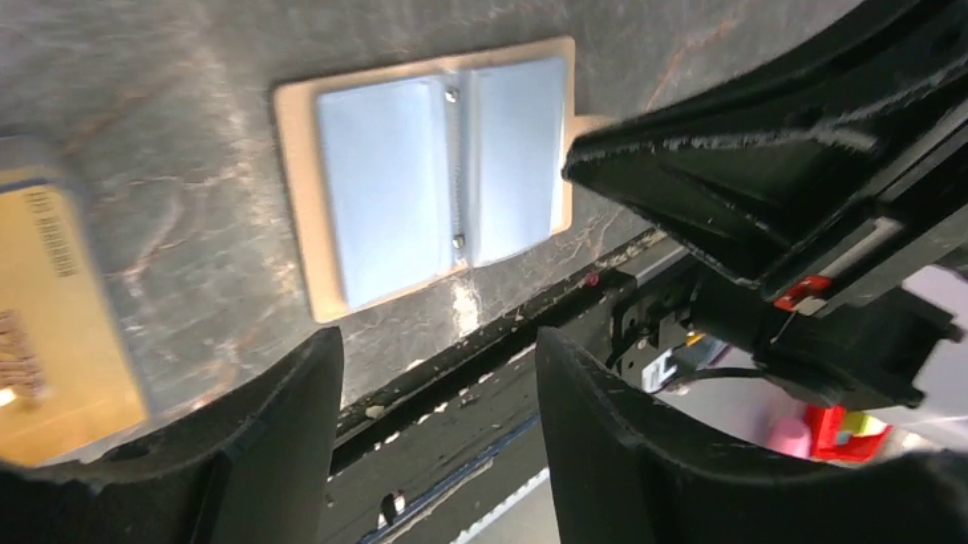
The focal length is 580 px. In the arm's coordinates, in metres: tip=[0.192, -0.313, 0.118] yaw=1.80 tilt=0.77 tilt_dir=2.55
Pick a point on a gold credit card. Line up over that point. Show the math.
Gold credit card: pixel (4, 380)
Going straight down, the gripper lands at: (281, 229)
Offset right in the picture: about -0.096 m
Offset up in the picture: about -0.016 m
Picture right, in the arm's axes = (cos(yaw), sin(yaw)) = (cos(1.80), sin(1.80)) = (-0.227, 0.974)
Picture up, in the arm's axes = (-sin(yaw), cos(yaw)) = (-0.974, -0.227)
Move = offset right * picture right + offset up * picture up = -0.096 * (-0.227, 0.974) + (-0.016) * (-0.974, -0.227) = (0.037, -0.090) m
New position = tip + move = (0.192, -0.313) + (0.037, -0.090) = (0.229, -0.403) m
Length of the move = sqrt(0.037^2 + (-0.090)^2) = 0.097 m
Already lined up (within 0.02 m)? 0.097 >= 0.02, so no
